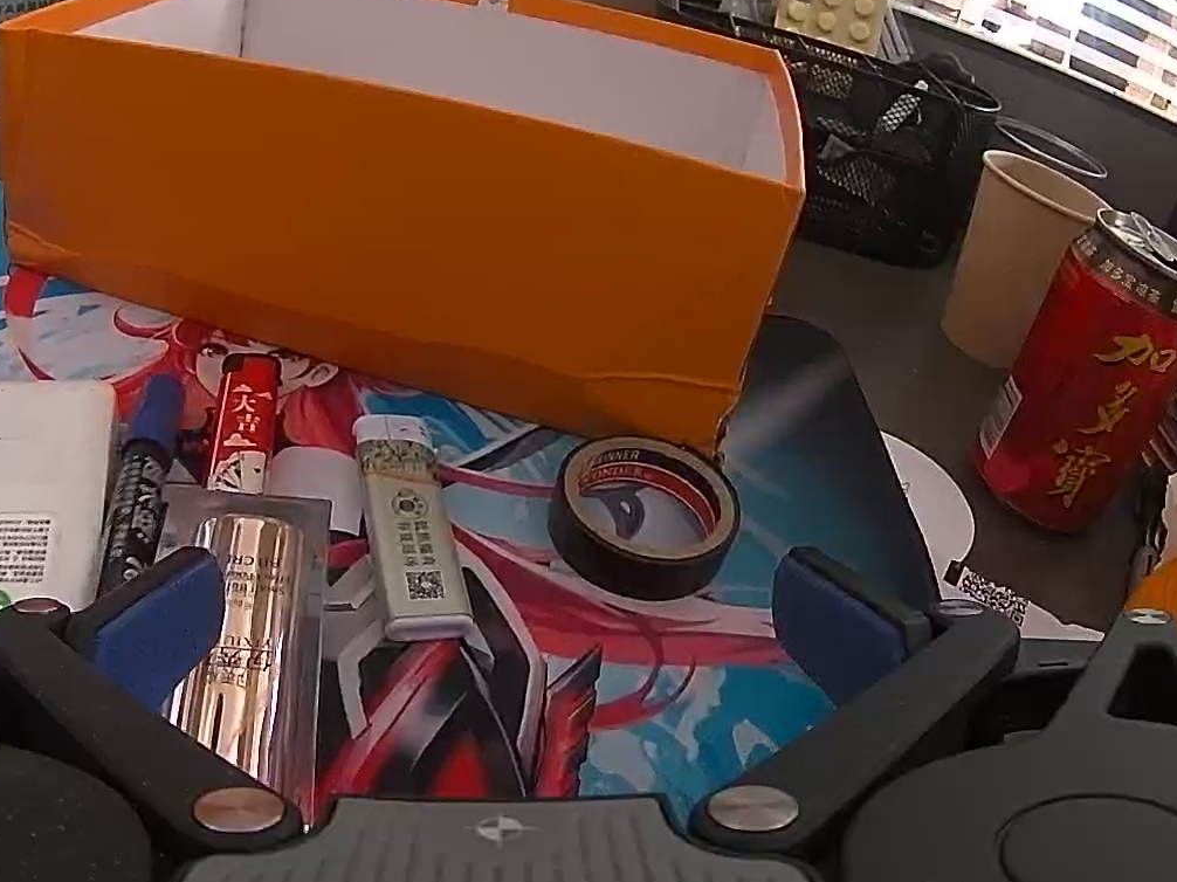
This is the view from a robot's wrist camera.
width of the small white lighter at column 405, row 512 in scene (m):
0.022
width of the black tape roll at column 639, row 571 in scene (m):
0.053
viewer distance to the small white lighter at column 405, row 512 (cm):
24.2
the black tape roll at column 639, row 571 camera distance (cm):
23.5
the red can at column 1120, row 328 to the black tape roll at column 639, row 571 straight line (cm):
18.6
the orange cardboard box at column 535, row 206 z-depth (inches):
9.9
